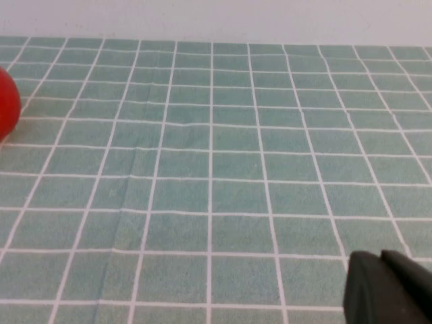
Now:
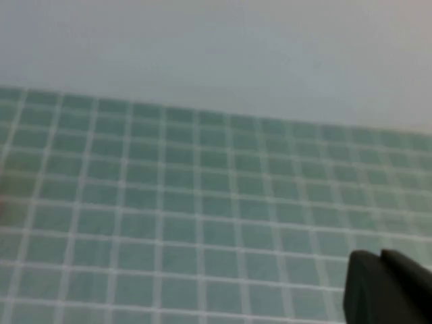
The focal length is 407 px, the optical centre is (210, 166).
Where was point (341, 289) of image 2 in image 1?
out of view
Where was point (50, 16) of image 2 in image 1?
out of view
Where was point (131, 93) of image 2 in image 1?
[176, 28]
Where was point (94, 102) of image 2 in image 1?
[137, 43]
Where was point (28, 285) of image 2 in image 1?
[53, 192]
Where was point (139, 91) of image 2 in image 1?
[184, 24]
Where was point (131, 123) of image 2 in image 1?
[178, 57]
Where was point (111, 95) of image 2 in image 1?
[155, 34]
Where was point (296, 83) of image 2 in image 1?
out of view
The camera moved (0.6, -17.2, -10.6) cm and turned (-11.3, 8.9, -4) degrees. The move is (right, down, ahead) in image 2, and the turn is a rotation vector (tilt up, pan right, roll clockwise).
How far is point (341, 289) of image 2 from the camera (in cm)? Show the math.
Same point in image 1: out of view, so can't triangulate
Depth ≈ 46.6 cm
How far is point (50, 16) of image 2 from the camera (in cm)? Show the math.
Same point in image 1: out of view, so can't triangulate
Depth ≈ 45.7 cm
